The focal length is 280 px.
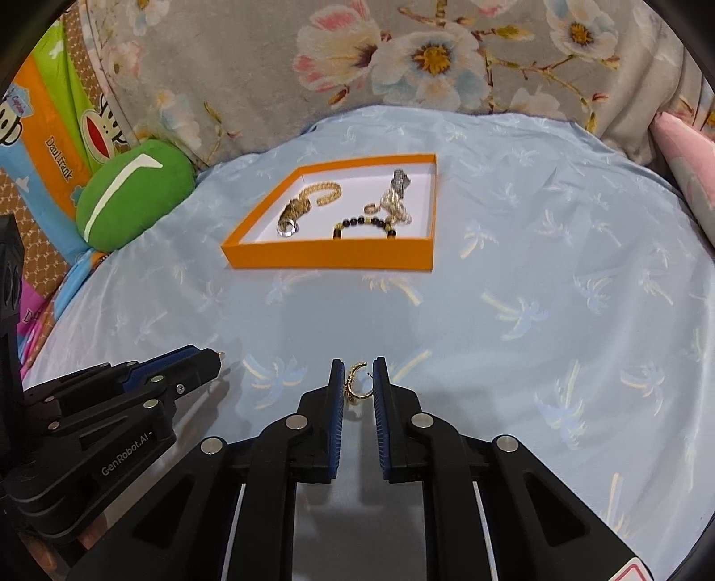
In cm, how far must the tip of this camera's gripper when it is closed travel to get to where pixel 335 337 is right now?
6.3

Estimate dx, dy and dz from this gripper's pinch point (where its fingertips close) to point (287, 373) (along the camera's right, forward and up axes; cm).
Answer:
(-4.8, 4.5, -1.2)

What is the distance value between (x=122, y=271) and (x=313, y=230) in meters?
0.386

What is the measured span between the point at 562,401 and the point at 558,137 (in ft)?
1.540

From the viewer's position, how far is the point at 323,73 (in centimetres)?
39.2

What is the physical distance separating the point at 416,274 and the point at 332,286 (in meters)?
0.069

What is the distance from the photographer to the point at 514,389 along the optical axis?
135 millimetres

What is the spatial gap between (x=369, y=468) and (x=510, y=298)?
14.8 centimetres

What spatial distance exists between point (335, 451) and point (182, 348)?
0.443ft

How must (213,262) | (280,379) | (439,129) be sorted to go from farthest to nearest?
(439,129), (213,262), (280,379)

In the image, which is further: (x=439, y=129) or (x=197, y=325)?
(x=439, y=129)

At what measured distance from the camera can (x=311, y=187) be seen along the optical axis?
14.47 inches

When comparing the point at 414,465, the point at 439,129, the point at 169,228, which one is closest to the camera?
the point at 414,465

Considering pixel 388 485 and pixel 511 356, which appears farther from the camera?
pixel 511 356

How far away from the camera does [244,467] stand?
61 millimetres

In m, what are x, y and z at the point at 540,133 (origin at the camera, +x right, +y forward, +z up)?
(0.312, 0.334, 0.287)

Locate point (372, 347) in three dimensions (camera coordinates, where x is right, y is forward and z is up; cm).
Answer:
(0.9, 17.7, -3.1)

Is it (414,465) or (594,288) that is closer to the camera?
(414,465)

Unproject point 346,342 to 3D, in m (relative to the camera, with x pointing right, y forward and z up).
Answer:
(-0.008, 0.184, -0.028)

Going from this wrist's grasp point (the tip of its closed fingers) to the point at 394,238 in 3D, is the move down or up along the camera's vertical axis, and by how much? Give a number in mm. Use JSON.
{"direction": "up", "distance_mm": 82}

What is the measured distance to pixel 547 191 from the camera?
261mm

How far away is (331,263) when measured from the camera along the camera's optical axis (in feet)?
0.776

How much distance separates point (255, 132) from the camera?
50.8cm

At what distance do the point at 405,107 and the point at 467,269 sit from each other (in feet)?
1.366

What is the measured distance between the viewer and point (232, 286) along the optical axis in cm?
25.4

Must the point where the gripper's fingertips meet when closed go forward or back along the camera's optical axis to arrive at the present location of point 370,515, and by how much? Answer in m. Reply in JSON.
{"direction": "back", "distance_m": 0.024}

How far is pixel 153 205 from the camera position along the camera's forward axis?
1.589ft
